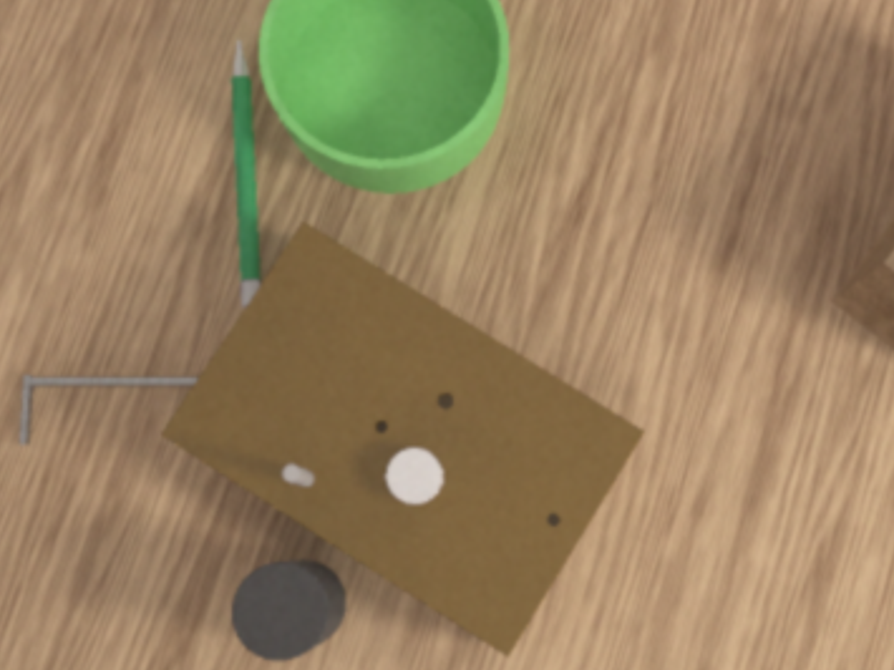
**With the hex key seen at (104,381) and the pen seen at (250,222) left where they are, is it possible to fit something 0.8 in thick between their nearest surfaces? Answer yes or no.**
yes

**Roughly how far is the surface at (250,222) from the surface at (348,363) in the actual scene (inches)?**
3.7

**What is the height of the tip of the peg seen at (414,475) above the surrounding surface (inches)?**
0.4

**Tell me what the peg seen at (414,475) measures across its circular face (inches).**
0.9

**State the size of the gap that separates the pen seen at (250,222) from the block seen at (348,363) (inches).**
0.2

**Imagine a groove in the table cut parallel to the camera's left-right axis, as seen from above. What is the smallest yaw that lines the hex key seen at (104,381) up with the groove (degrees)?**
0

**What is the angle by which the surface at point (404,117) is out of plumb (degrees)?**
90

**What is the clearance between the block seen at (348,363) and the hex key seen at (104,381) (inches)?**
0.2

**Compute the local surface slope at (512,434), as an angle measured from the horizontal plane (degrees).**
0

